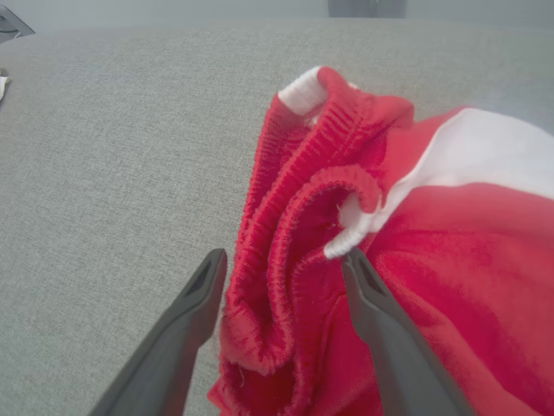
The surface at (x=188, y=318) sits 0.074 metres from the camera.
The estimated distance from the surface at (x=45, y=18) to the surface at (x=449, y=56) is 0.999 metres.
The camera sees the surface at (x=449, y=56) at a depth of 0.165 metres.
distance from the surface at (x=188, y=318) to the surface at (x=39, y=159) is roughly 0.233 metres
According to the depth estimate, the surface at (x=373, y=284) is 0.085 metres from the camera.
